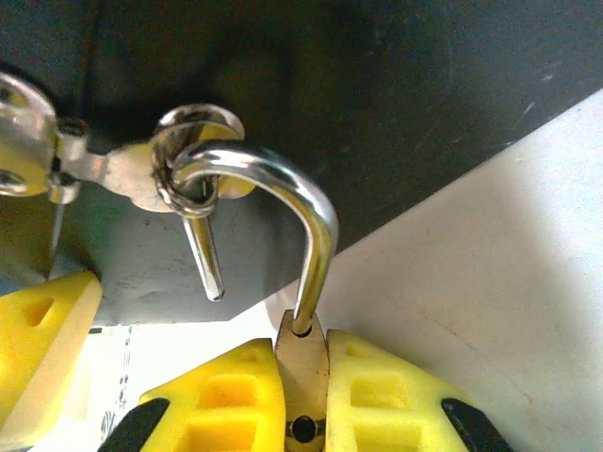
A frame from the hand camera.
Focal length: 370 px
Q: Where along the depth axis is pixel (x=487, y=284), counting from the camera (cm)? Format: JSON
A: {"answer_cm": 7.3}
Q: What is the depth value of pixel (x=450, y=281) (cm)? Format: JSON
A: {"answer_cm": 8.0}
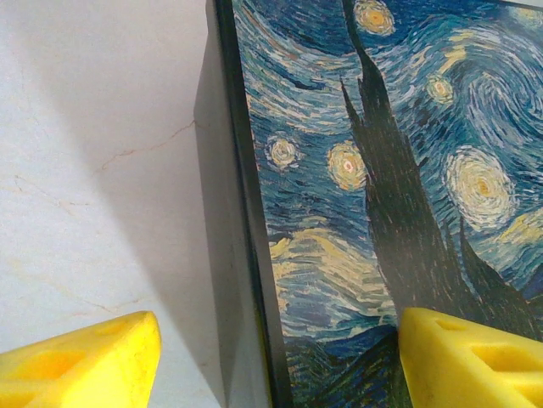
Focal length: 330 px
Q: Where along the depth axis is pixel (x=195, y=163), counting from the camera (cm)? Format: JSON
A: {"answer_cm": 17.5}
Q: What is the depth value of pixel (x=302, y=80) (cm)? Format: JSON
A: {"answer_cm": 10.8}
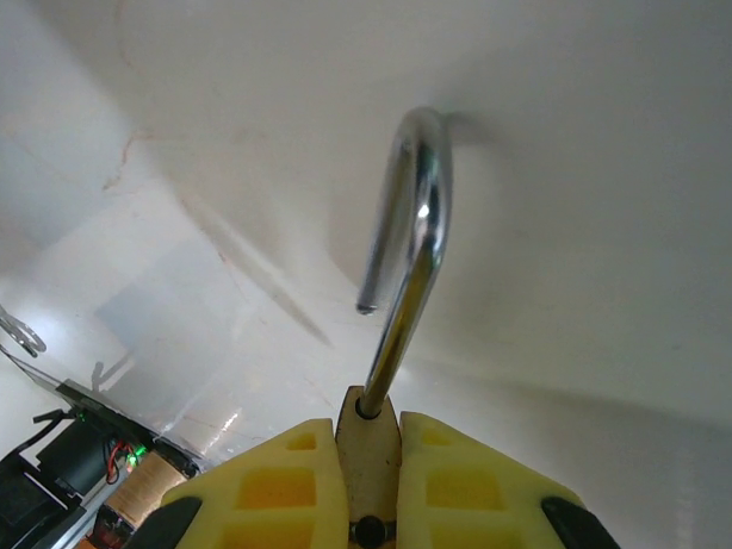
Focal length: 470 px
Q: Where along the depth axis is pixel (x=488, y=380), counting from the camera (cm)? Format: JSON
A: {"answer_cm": 9.5}
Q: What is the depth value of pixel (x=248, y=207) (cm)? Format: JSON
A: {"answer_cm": 10.1}
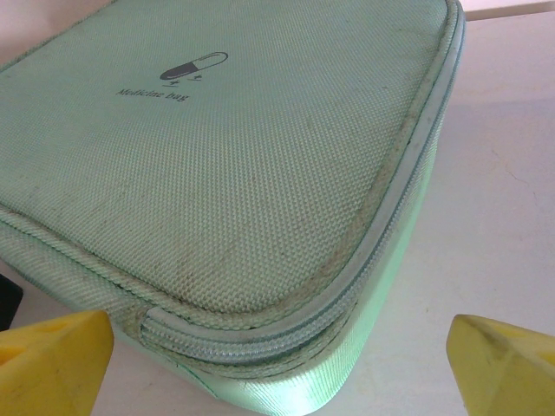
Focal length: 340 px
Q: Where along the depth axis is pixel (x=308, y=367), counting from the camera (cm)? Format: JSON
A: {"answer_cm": 9.7}
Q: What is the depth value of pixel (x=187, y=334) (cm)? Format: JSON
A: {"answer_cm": 8.8}
